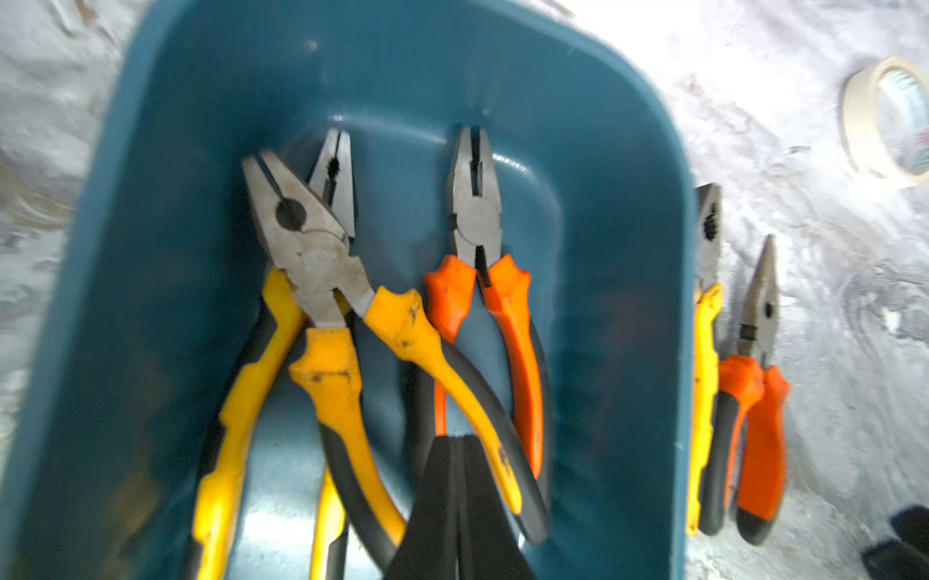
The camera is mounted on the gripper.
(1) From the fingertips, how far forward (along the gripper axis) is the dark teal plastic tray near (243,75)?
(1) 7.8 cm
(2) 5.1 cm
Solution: 2
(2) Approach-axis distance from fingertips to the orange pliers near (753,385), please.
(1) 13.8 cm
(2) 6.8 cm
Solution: 2
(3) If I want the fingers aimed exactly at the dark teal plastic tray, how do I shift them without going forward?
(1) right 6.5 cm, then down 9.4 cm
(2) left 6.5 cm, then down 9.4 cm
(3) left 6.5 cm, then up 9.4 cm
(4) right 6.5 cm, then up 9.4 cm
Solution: 3
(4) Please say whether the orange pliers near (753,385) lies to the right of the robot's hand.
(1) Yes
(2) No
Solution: 1
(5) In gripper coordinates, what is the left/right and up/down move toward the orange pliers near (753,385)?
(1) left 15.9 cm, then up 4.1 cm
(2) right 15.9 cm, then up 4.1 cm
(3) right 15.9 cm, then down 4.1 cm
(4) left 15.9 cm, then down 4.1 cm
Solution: 3
